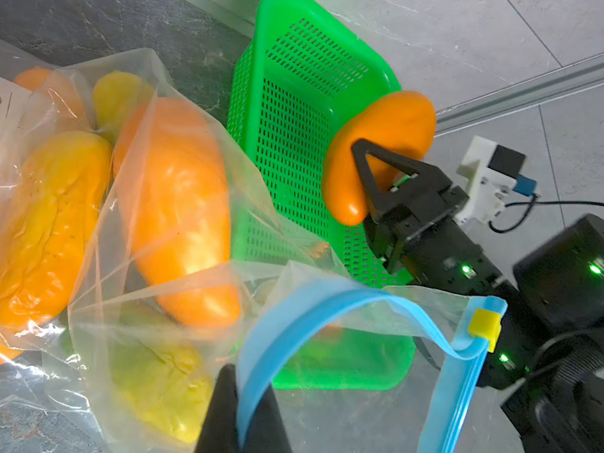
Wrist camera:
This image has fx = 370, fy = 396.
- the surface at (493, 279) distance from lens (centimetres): 32
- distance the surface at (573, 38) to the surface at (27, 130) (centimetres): 71
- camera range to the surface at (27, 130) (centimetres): 20
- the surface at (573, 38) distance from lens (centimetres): 58
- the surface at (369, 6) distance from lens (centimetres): 48
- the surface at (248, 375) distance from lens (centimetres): 9
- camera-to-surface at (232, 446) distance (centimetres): 7
